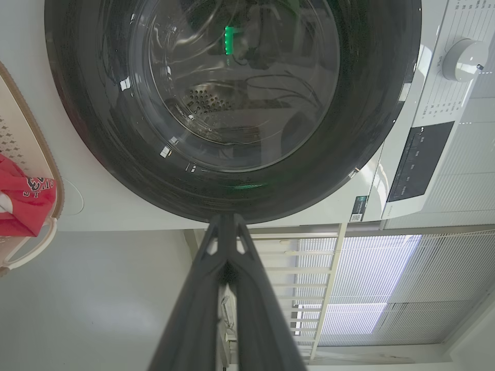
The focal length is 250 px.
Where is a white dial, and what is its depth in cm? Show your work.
Position in the image: (465, 60)
Edges: (460, 81), (470, 39)
Size in pixels = √((470 - 460)² + (81 - 39)²) = 43 px
True size ≈ 6.4 cm
Distance = focal length · true size / size in pixels = 250 · 6.4 / 43 = 37.2 cm
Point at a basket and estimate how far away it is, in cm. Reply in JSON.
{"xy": [18, 143], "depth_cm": 45.5}
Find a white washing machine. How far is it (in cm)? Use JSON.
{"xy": [419, 127], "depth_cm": 45.3}
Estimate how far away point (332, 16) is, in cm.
36.1
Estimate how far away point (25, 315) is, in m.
0.568
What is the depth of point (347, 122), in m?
0.407
